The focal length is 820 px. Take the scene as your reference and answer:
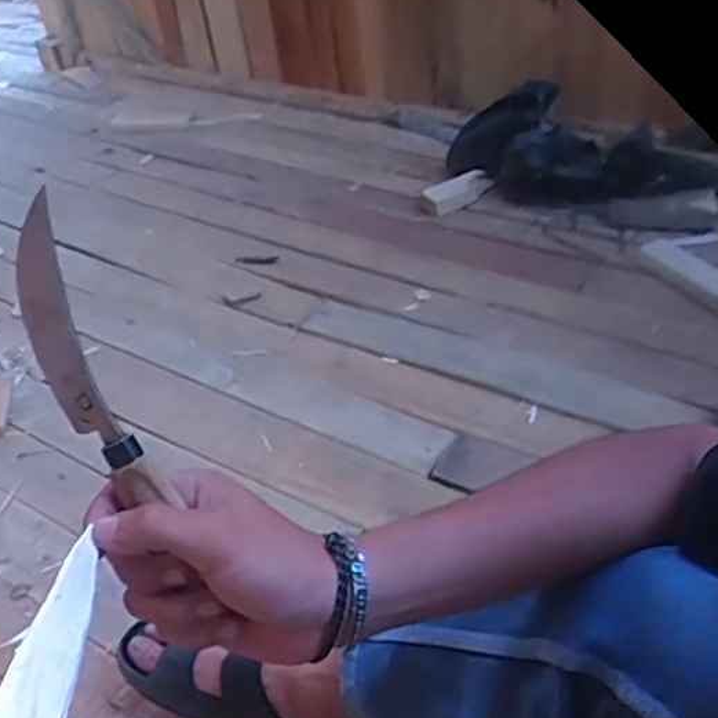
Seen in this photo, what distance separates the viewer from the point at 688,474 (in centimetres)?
44.1

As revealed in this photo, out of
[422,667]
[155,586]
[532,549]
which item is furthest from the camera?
[422,667]

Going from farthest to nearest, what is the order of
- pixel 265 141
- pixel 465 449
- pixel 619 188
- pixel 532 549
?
pixel 265 141
pixel 619 188
pixel 465 449
pixel 532 549

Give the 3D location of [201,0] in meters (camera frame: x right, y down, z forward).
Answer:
(-0.378, -0.860, 1.975)

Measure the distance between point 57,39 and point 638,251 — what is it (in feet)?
5.917

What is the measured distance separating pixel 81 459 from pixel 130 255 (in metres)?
0.530

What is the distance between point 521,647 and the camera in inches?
18.87

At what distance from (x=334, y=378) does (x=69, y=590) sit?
0.874 meters

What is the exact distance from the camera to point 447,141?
1787mm

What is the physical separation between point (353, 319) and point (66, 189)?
0.782m

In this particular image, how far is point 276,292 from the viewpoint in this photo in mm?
1382

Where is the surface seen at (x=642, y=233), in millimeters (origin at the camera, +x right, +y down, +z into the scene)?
(496, -219, 1438)

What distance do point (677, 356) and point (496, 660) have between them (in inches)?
31.47

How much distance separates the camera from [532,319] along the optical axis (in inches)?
49.29

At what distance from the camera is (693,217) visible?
1.483 m

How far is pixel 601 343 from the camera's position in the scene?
119.6 cm

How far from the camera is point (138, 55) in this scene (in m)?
2.220

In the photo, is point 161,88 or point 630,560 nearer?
point 630,560

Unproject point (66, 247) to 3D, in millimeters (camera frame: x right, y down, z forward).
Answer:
(-548, -209, 1528)

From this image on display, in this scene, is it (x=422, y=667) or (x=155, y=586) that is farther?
(x=422, y=667)

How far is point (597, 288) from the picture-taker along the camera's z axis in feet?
4.314

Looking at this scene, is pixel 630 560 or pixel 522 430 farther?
pixel 522 430

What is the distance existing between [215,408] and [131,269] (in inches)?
16.85
